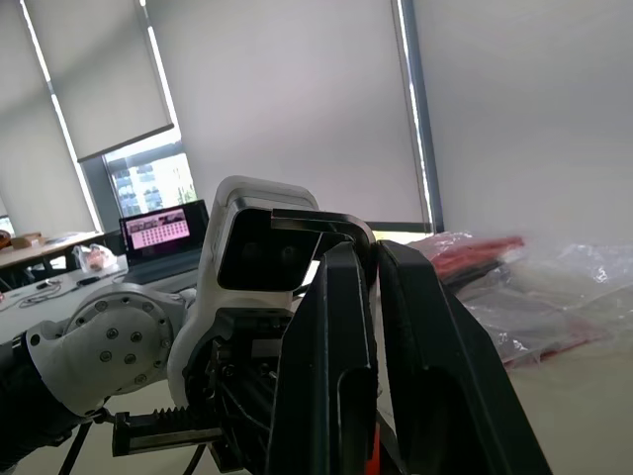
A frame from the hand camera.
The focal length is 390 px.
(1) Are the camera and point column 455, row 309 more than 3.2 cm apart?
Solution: Yes.
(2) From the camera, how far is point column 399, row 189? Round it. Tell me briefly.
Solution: 103 cm, roughly.
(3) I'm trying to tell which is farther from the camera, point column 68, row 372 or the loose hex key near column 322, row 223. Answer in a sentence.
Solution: It's point column 68, row 372.
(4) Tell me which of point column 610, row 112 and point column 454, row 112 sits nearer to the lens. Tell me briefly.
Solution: Point column 610, row 112, I think.
